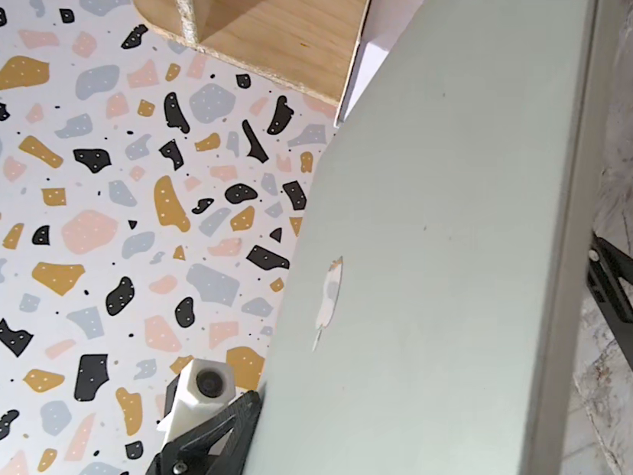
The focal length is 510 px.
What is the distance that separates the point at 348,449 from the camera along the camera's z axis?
5.82 inches

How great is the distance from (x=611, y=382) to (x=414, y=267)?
376 millimetres

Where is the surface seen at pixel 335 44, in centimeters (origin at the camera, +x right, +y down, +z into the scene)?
(2.6, -18.0, 54.2)

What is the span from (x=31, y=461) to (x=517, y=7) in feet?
2.629

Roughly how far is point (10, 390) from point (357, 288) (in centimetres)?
70.6

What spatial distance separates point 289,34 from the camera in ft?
1.766

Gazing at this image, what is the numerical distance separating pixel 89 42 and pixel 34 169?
17.7 centimetres

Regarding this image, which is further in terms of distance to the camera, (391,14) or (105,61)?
(105,61)

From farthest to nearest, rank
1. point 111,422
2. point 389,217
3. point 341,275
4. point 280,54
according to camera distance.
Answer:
1. point 111,422
2. point 280,54
3. point 341,275
4. point 389,217

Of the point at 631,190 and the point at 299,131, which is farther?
the point at 299,131

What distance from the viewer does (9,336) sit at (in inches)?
30.40

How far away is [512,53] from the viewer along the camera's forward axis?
0.367 ft

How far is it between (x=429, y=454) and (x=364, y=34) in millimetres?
338

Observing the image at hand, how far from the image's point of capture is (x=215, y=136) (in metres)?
0.829

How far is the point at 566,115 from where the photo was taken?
82 mm

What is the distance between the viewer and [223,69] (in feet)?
2.759

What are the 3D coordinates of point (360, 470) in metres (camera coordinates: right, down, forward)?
(0.012, 0.056, 0.133)

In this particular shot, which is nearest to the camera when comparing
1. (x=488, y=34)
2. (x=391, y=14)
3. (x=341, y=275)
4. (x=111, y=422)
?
(x=488, y=34)

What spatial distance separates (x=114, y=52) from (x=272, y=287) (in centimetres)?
36.9

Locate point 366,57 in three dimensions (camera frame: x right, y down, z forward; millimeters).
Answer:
(41, -126, 400)

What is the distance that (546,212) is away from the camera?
0.080 metres

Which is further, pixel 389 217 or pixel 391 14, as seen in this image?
pixel 391 14

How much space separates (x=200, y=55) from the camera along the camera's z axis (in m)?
0.841
